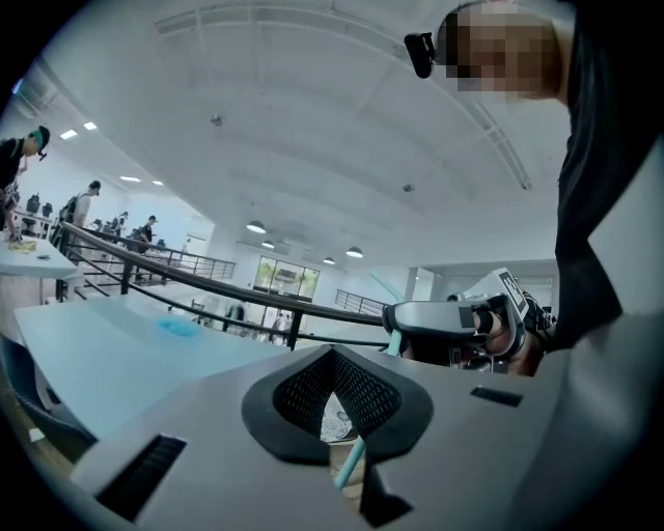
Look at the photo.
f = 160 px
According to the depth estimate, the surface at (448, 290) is 14.6 feet from the camera.
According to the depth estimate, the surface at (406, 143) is 6.6 feet from the camera.
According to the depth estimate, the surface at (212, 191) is 11.1 feet from the camera.
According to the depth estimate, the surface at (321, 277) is 20.8 feet from the camera.
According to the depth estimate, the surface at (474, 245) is 8.3 feet from the camera.
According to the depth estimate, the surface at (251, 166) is 10.8 feet from the camera.
